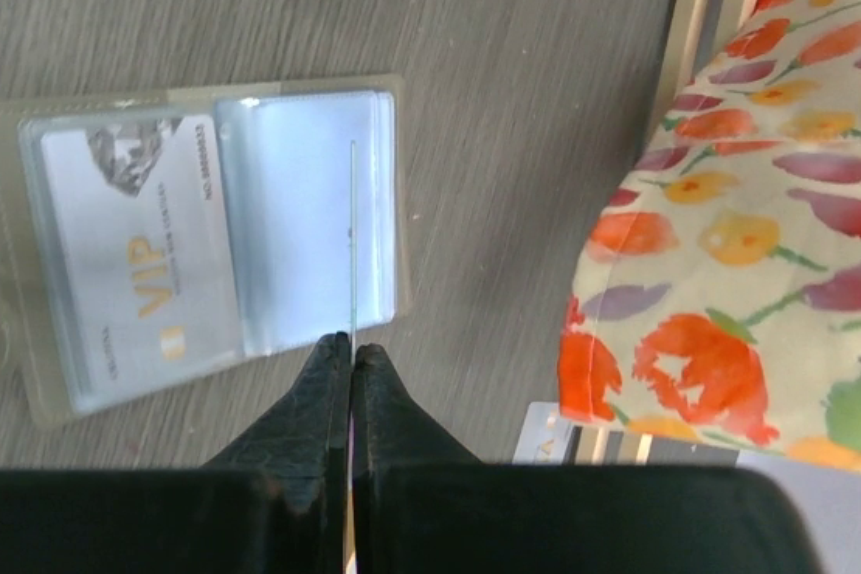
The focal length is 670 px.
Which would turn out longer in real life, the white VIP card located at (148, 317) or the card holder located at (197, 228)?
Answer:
The card holder.
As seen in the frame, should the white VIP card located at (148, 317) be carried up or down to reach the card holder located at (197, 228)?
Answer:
Up.
